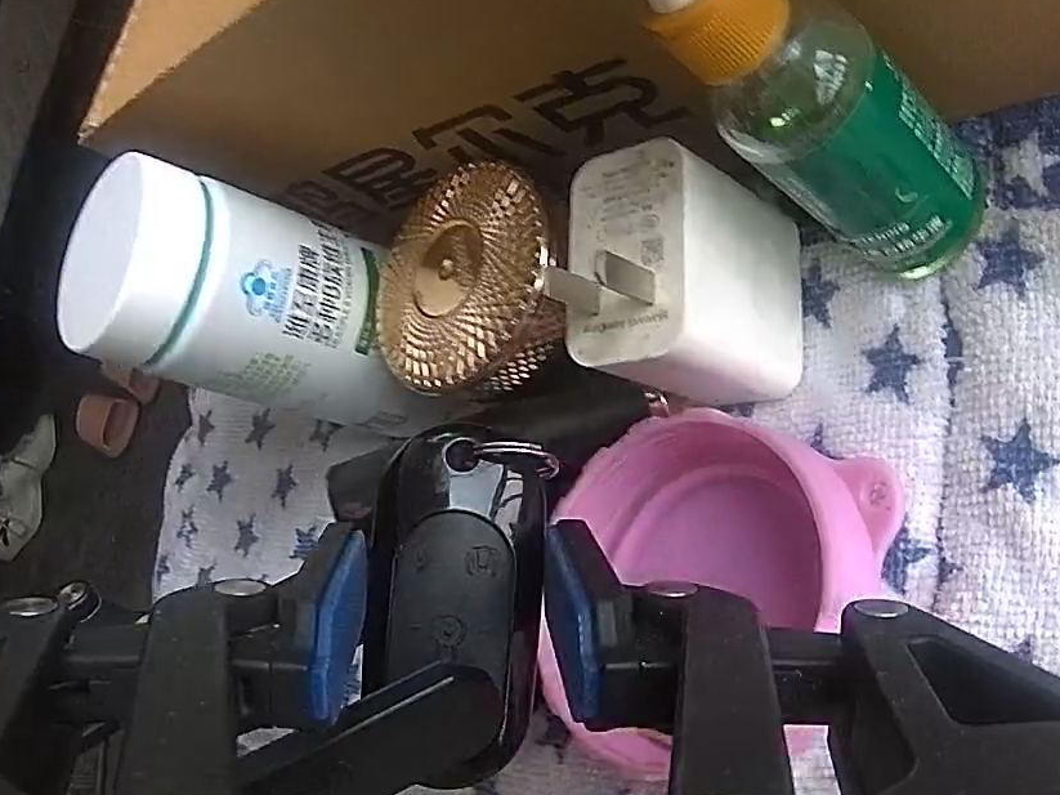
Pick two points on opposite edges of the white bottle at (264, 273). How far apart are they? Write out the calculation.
Real size: about 4.7 cm
Edge pixels: (234, 397), (282, 206)
Size in pixels = sqrt((282 - 234)^2 + (397 - 206)^2) = 197 px
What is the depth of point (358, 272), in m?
0.234
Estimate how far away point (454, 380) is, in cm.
20.3
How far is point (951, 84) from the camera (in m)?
0.161
